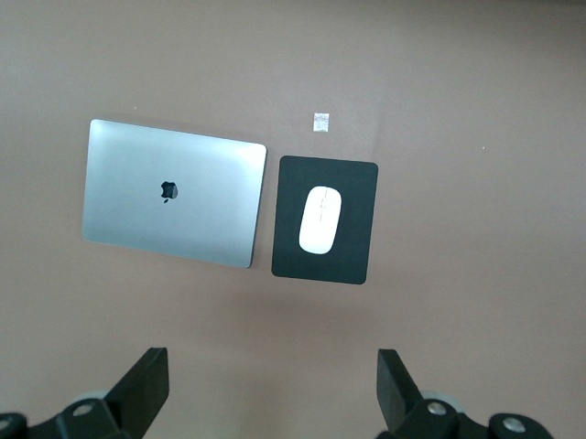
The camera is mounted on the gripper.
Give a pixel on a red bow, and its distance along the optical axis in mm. No red bow in view, so I can't say.
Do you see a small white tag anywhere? yes
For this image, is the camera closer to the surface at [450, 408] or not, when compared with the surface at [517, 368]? yes
